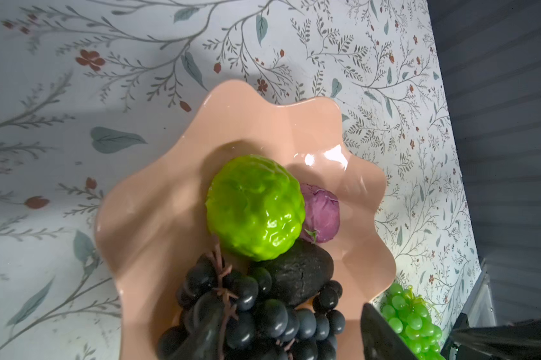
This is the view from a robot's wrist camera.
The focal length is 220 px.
which is closer to the gripper's fingertips, the pink bowl at (153, 237) or the bumpy lime-green fruit at (253, 201)? give the object's name. the bumpy lime-green fruit
In the displayed image, does the black avocado lie down or up relative to the bumpy lime-green fruit at (253, 201)? down
do the fingertips overshoot the black avocado when the gripper goes 4 centimeters forward? no
